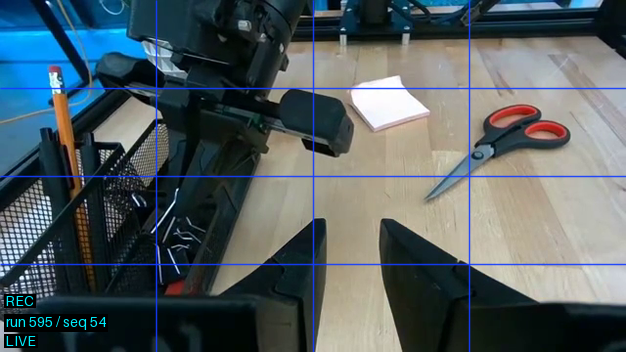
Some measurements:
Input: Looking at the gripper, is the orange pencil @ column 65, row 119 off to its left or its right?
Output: Left
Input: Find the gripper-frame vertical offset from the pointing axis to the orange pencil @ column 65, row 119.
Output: Up: 2.2 cm
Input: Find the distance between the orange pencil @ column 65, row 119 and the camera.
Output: 20.8 cm
